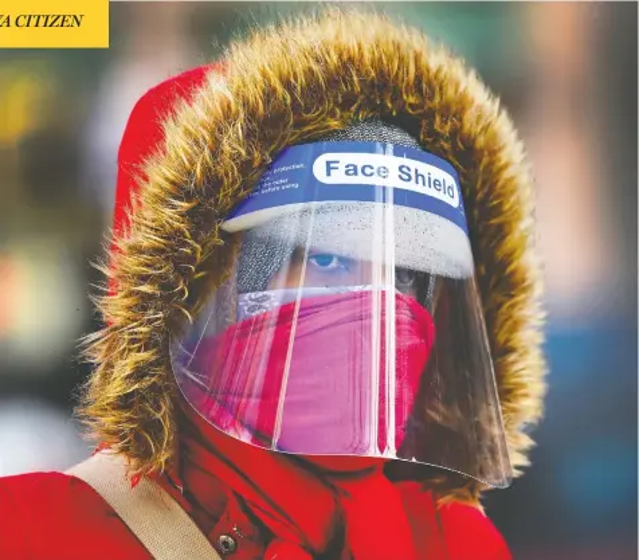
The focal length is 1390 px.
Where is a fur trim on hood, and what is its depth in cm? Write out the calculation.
Pixel: (230, 160)
Opposite edges: (101, 297), (512, 128)
Span in the image = √((512 - 101)² + (297 - 128)²) = 444 px
Physical span ≈ 31.8 cm
Distance = focal length · physical span / span in the image = 1390 · 31.8 / 444 = 99.6 cm
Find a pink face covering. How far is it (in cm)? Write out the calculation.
Pixel: (316, 375)
Opposite edges: (184, 394), (428, 353)
Span in the image = √((428 - 184)² + (394 - 353)²) = 247 px
Physical span ≈ 16.6 cm
Distance = focal length · physical span / span in the image = 1390 · 16.6 / 247 = 93.4 cm
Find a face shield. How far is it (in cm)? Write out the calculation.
Pixel: (351, 316)
Opposite edges: (300, 147), (394, 458)
Span in the image = √((394 - 300)² + (458 - 147)²) = 325 px
Physical span ≈ 22.3 cm
Distance = focal length · physical span / span in the image = 1390 · 22.3 / 325 = 95.4 cm
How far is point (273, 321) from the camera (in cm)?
94.1
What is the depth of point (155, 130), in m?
1.01
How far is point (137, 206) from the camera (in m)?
0.98
